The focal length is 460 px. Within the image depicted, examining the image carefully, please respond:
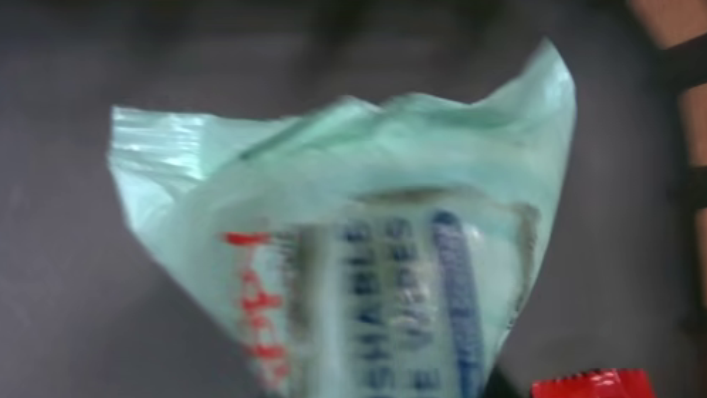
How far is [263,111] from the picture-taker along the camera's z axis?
0.342ft

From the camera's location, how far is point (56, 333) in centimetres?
9.7

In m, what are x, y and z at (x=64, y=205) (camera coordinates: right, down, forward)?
(-0.058, 0.001, 0.098)

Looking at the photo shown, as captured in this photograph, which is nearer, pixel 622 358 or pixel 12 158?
pixel 12 158

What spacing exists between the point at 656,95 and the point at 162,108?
116 millimetres

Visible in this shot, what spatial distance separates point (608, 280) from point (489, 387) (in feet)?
0.216

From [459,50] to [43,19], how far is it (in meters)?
0.088

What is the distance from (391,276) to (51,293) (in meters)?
0.072

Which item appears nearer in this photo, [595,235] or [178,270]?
[178,270]

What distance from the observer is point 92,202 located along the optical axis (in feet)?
0.322

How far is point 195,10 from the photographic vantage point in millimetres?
102

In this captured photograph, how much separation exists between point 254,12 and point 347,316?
0.234 ft

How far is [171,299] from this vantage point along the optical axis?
101 millimetres

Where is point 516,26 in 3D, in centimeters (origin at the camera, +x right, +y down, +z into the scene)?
(4.1, -4.4, 11.4)

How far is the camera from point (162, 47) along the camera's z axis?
0.101m

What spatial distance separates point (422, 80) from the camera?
111 mm

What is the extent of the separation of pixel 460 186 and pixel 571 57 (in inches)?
2.24

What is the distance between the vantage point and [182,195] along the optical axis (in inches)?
3.76

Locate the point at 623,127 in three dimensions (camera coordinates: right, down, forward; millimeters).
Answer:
(70, -19, 114)

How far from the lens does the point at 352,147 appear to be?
3.69 inches

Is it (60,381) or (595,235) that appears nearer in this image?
(60,381)
